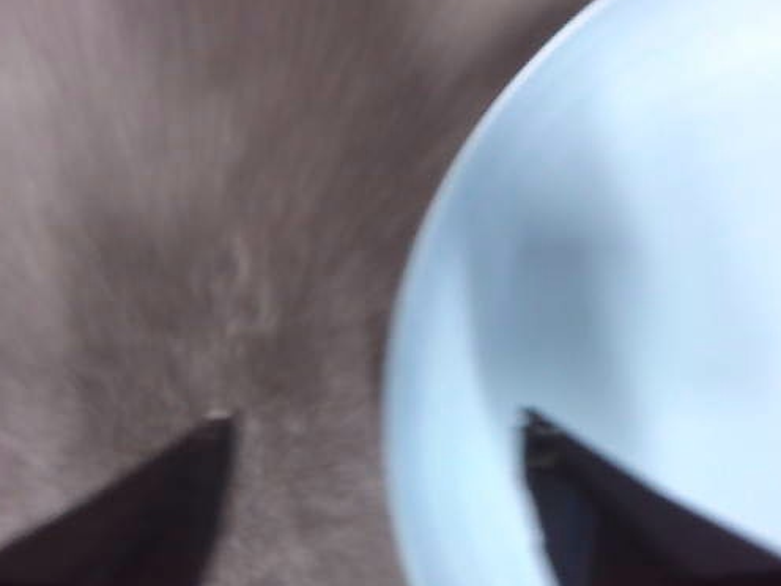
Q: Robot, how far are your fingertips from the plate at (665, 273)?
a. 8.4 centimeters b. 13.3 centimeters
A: a
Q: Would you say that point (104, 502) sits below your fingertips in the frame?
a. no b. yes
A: b
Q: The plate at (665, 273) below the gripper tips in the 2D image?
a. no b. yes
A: a
